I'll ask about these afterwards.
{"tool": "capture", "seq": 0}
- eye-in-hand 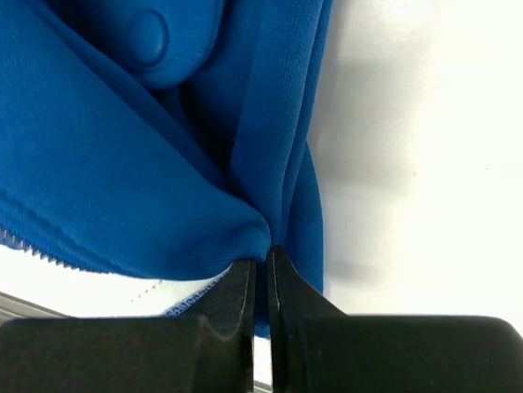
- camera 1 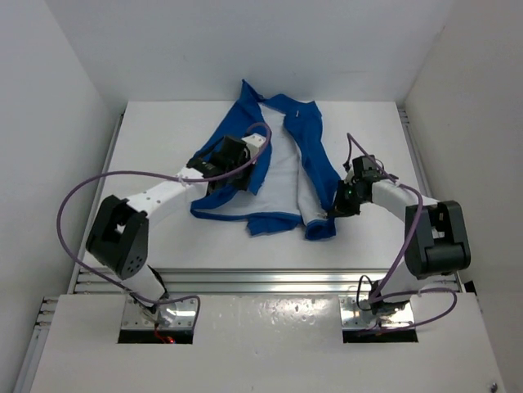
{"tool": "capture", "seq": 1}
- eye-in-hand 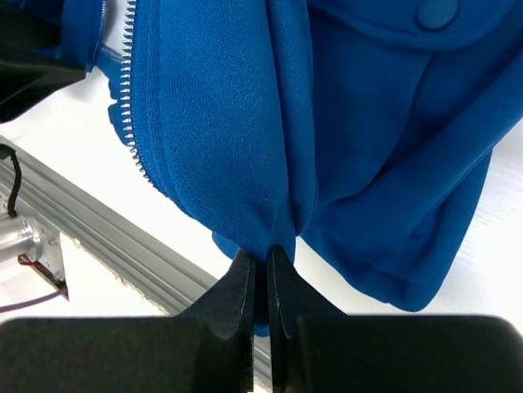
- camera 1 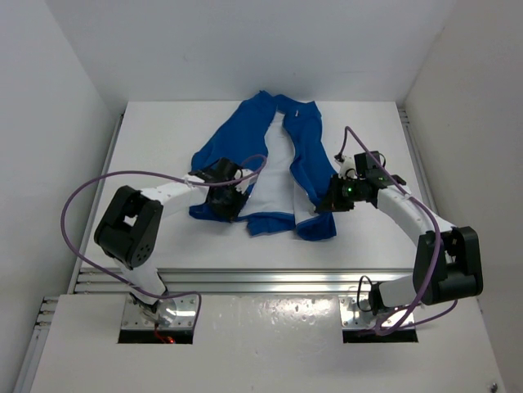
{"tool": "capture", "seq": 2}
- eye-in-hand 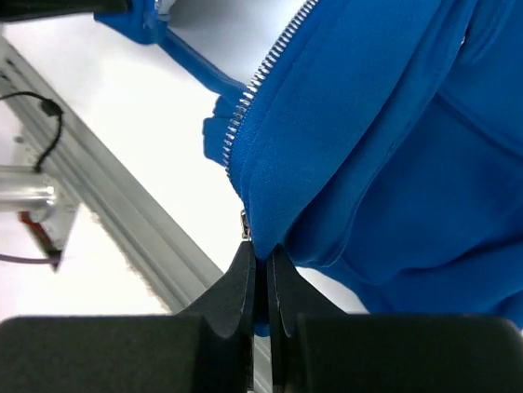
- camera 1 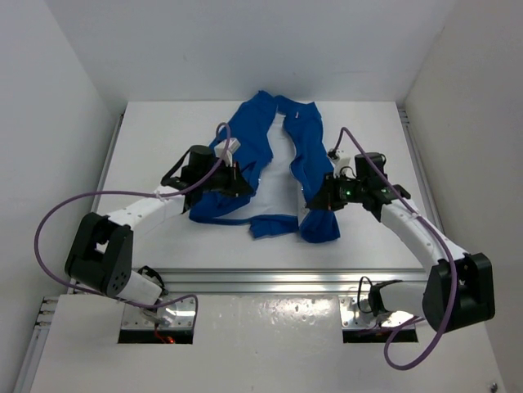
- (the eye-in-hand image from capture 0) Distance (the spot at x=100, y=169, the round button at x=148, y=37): 4.3 cm
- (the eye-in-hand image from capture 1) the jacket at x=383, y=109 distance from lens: 17.7 cm
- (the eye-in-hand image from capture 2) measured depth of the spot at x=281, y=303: 8.1 cm
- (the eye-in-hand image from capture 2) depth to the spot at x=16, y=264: 60.1 cm
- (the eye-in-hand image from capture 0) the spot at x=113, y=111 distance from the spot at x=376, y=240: 12.1 cm
